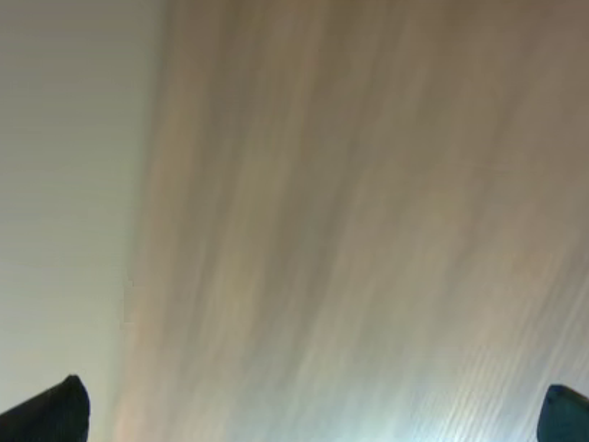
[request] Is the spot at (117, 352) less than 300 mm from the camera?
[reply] No
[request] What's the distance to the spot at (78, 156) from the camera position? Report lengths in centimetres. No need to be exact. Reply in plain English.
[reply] The spot at (78, 156) lies at roughly 44 cm from the camera.
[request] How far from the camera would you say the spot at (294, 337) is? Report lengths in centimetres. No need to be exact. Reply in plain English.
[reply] From the lens, the spot at (294, 337) is about 35 cm away.
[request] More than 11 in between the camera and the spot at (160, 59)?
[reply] Yes
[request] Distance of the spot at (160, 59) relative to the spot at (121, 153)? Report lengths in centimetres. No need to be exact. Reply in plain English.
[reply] Between the spot at (121, 153) and the spot at (160, 59), the distance is 10 cm.
